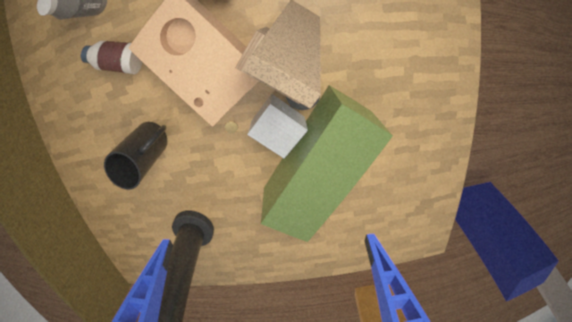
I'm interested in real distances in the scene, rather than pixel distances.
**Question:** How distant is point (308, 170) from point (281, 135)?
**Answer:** 0.07 m

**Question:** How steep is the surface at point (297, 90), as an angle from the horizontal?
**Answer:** 14 degrees

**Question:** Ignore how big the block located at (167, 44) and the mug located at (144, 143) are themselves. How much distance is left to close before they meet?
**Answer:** 0.06 m

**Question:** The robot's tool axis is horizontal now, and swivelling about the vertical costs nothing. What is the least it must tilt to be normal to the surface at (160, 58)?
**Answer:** 90 degrees

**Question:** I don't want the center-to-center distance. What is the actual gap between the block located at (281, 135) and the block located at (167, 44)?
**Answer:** 0.04 m

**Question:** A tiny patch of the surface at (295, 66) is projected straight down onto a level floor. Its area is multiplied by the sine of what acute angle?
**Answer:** 14 degrees

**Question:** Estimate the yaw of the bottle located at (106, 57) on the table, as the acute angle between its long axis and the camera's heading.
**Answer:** 75 degrees

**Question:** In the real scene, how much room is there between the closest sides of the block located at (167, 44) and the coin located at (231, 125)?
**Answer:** 0.02 m

